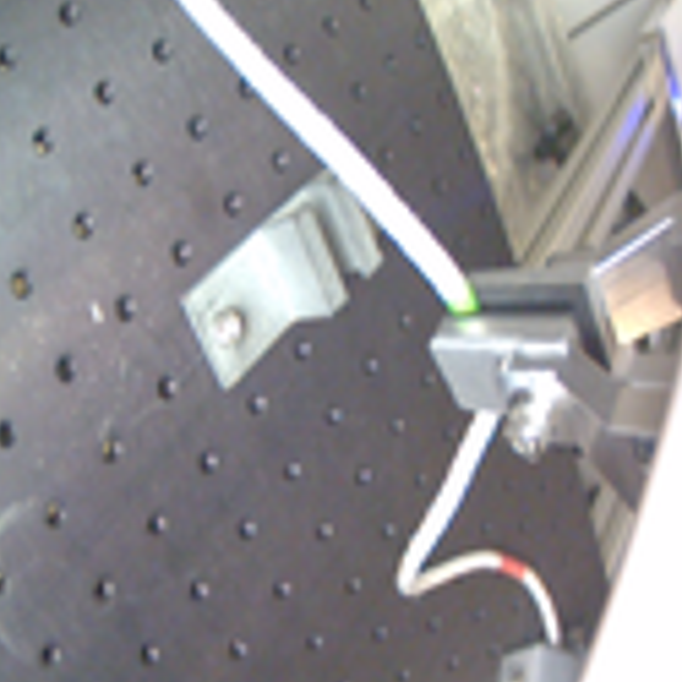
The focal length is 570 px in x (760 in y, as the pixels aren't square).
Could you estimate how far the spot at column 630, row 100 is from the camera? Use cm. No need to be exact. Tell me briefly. 45 cm.
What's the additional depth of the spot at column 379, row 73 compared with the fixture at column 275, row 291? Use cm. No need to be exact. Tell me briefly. Something like 4 cm.
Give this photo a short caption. White cable above a perforated board
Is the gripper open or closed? Closed on a cable
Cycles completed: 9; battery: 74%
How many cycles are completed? 9 cycles have been completed.
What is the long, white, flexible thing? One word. Cable
